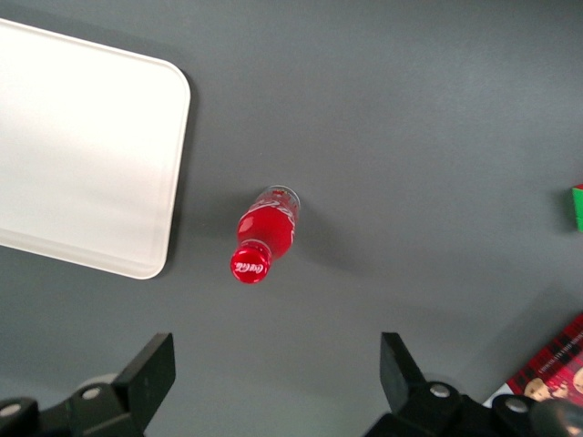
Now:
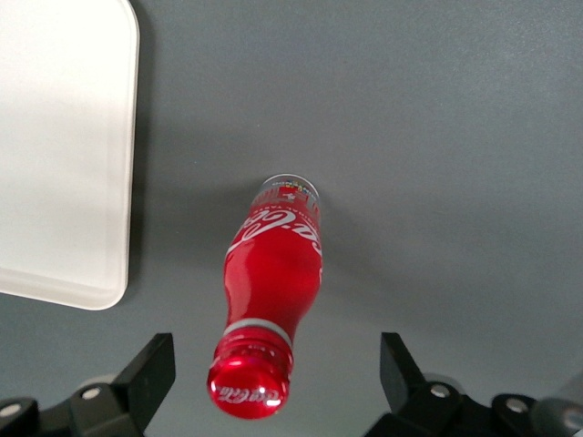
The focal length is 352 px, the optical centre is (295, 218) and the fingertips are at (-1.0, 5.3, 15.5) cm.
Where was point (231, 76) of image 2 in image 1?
[245, 123]
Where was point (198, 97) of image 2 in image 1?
[223, 135]
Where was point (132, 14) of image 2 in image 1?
[188, 86]
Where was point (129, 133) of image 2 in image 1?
[179, 156]
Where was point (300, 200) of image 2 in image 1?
[284, 198]
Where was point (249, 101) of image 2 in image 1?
[255, 138]
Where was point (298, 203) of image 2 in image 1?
[283, 199]
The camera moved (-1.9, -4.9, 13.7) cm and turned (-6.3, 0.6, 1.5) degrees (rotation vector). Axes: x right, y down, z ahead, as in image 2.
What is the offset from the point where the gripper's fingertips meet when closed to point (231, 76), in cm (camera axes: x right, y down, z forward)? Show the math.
Same point in image 1: (245, 123)
Lens distortion: small
Without the rotation = (245, 123) rotated by (6.3, -0.6, -1.5) degrees = (236, 81)
Parallax in x = 236 - 231 = 5 px, too small to triangulate
Depth ≈ 25.2 cm
Right of the camera = (x - centre x) × depth / focal length = (231 - 295) × 25.2 / 352 = -4.6 cm
Down from the camera = (y - centre y) × depth / focal length = (76 - 218) × 25.2 / 352 = -10.2 cm
Offset = (right, down, depth) - fingertips = (-4.6, -10.2, 25.2) - (-1.0, 5.3, 15.5) = (-3.6, -15.5, 9.7) cm
Would closing now pinch that exact spot? no
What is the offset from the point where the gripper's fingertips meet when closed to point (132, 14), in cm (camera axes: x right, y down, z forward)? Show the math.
Same point in image 1: (188, 86)
Lens distortion: small
Without the rotation = (188, 86) rotated by (6.3, -0.6, -1.5) degrees = (174, 42)
Parallax in x = 174 - 132 = 42 px
Pixels from centre = 174 - 295 = -121 px
Depth = (focal length × move right - pixels from centre × move ahead) / parallax = (352 × (-1.9) - (-121) × 13.7) / 42 = (-668.8 - (-1657.7)) / 42 = 988.9 / 42 = 23.5 cm
Right of the camera ≈ -11.1 cm
Down from the camera ≈ -13.8 cm
Offset = (right, down, depth) - fingertips = (-11.1, -13.8, 23.5) - (-1.0, 5.3, 15.5) = (-10.1, -19.1, 8.0) cm
Would closing now pinch that exact spot? no
